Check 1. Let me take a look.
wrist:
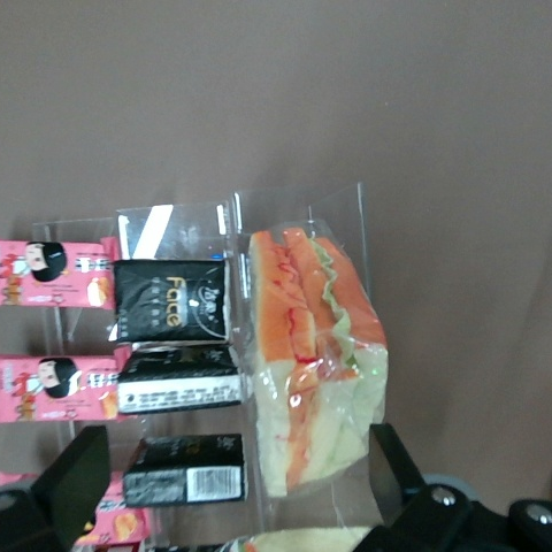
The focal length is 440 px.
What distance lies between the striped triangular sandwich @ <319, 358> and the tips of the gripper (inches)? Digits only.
1.4
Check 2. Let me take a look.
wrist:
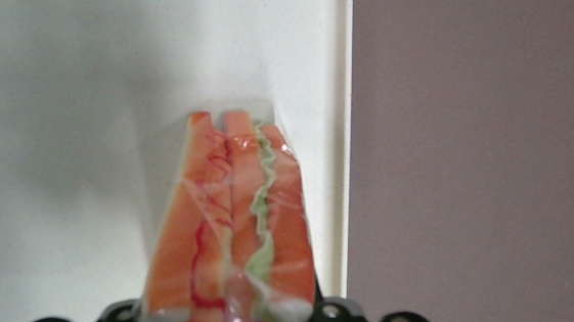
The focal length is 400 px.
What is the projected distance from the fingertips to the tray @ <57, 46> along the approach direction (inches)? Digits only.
1.5
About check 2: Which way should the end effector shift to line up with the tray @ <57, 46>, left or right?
left
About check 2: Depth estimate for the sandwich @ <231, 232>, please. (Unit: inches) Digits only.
5.5
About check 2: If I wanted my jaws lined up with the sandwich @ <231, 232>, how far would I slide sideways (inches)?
left by 0.1
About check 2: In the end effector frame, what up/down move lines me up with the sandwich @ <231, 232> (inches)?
up by 0.9
